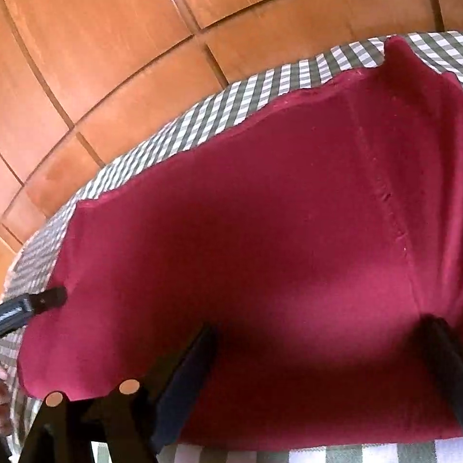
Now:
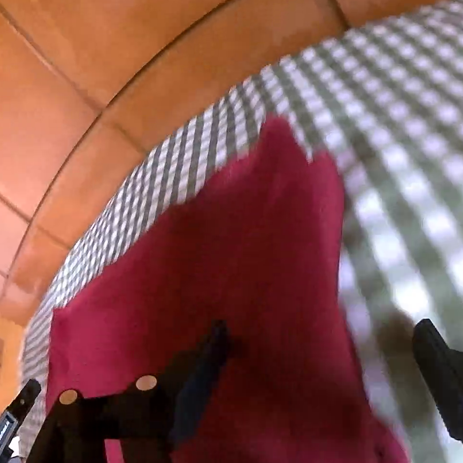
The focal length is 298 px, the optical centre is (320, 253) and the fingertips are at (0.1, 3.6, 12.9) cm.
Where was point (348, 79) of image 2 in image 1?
[452, 61]
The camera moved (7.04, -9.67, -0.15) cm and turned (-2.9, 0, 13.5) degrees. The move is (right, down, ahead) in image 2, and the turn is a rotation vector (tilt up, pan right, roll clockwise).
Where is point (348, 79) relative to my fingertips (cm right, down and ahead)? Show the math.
Same point in image 1: (452, 61)
Lens distortion: too large to triangulate
Depth ~ 26.1 cm
Right of the camera ~ 2.8 cm
Down from the camera ~ -17.5 cm
Offset = (right, down, depth) - fingertips = (2.8, -17.5, 26.1) - (0.1, 3.6, 12.9) = (2.7, -21.1, 13.2) cm
Would closing now pinch that exact spot? no
